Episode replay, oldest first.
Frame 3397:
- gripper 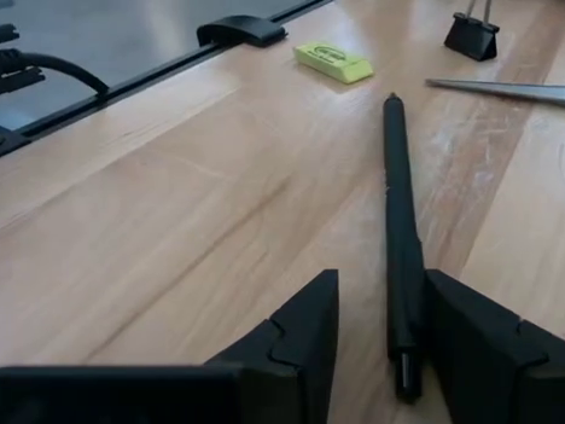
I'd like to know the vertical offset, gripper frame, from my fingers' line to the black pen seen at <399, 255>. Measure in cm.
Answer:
Up: 0.5 cm.
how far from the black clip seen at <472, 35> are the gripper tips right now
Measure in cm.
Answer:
19.6 cm.
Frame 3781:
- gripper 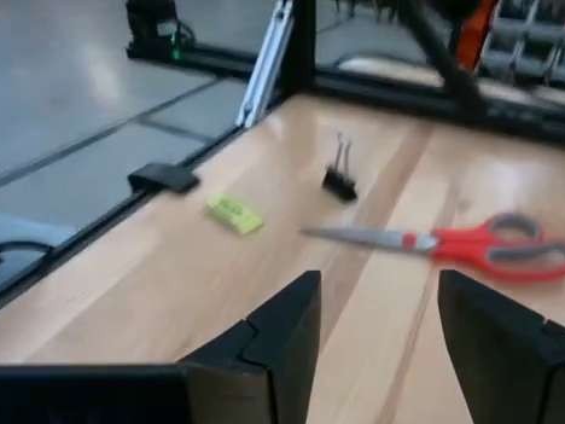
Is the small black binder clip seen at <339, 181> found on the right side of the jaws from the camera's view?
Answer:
No.
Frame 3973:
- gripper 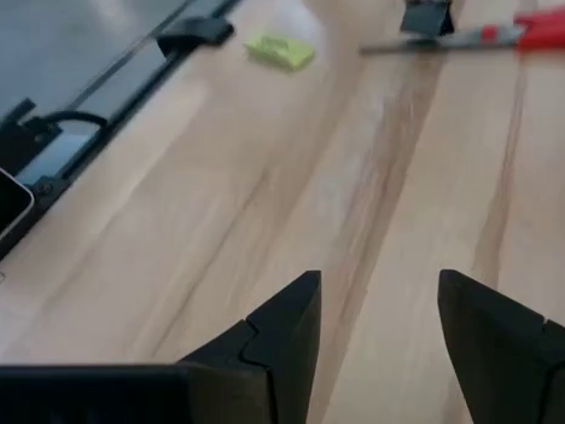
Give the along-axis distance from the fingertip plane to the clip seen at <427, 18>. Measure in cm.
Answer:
17.5 cm.
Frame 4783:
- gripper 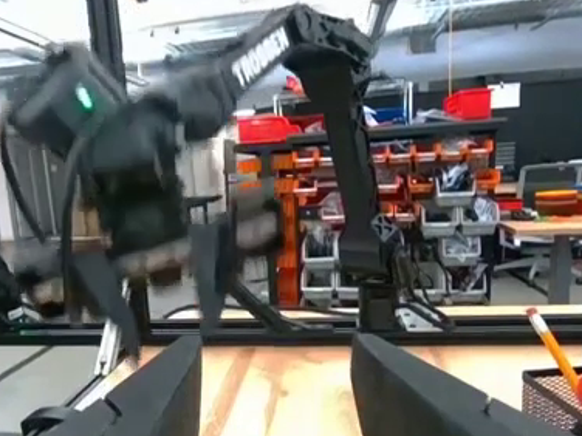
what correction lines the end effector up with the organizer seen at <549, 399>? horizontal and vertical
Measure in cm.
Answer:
Right: 19.6 cm / down: 13.3 cm.
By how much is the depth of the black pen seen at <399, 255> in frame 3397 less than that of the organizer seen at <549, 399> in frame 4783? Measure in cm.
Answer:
19.9 cm.
